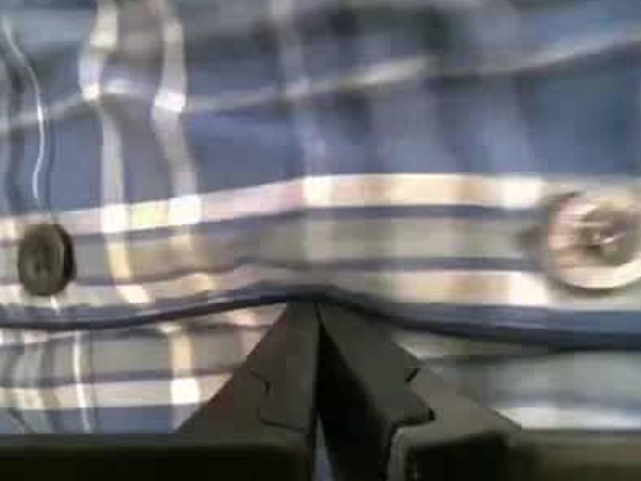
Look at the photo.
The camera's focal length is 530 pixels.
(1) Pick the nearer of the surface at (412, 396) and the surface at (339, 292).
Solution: Comparing the surface at (412, 396) and the surface at (339, 292), the smaller distance from the camera belongs to the surface at (412, 396).
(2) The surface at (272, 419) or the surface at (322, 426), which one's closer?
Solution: Weighing the surface at (322, 426) against the surface at (272, 419) for camera distance, the nearer is the surface at (272, 419).
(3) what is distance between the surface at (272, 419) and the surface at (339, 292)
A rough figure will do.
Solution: Measured in 3D, the distance from the surface at (272, 419) to the surface at (339, 292) is 0.05 meters.
